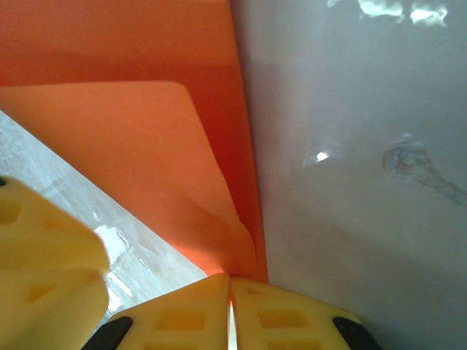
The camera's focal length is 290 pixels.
Relative to my fingertips, how far to the side is the orange paper near (172, 160)? I need it in centimetres.
Left by 1.7 centimetres

What vertical correction in the tool frame aligns the tool tip with the orange paper near (172, 160)? I need it in centimetres.
Up by 4.4 centimetres

If I'm looking through this camera, how far away is the orange paper near (172, 160)? I need it in centimetres.
7.6 centimetres

